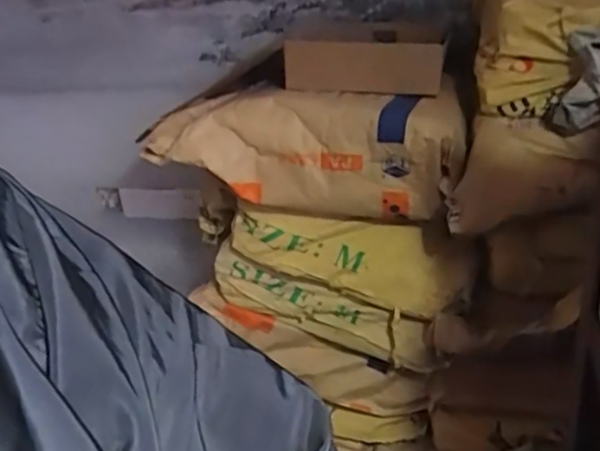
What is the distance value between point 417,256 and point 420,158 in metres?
0.192

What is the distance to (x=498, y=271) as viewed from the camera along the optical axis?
40.84 inches

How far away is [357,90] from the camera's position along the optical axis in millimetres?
1104

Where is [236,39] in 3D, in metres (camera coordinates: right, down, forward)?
(-0.156, -0.460, 1.530)

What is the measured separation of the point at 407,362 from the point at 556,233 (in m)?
0.370

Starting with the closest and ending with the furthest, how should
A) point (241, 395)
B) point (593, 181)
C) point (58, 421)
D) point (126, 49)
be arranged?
point (58, 421) → point (241, 395) → point (593, 181) → point (126, 49)

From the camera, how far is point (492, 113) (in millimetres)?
1000

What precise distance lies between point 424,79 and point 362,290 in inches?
15.02

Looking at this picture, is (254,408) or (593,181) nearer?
(254,408)

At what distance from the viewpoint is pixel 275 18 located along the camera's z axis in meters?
1.464

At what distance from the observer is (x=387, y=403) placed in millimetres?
1286

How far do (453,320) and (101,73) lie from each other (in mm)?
1323

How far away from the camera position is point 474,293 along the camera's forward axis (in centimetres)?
105.5

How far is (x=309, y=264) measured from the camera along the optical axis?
44.33 inches

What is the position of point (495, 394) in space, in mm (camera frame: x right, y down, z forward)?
(354, 304, 1114)

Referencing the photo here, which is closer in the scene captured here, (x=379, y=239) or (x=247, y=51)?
(x=379, y=239)

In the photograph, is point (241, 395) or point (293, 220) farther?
point (293, 220)

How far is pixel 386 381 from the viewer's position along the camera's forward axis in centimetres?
125.7

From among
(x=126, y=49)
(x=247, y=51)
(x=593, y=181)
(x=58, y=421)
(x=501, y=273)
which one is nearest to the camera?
(x=58, y=421)

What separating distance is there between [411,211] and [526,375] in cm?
34.1

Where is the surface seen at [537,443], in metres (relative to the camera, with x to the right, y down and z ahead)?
(0.435, 0.399, 1.129)

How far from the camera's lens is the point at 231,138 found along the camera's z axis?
1065 millimetres

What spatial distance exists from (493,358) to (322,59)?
58.6 centimetres
